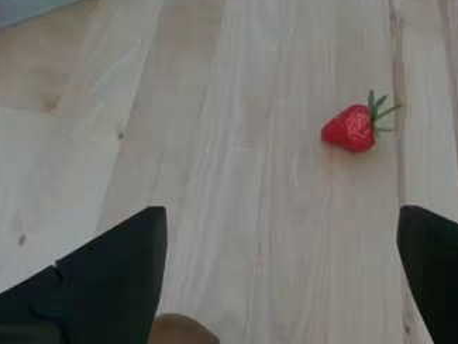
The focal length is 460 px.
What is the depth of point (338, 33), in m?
0.371
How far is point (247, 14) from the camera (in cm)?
36.4
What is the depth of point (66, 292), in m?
0.065
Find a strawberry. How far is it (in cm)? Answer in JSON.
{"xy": [350, 131], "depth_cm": 29.9}
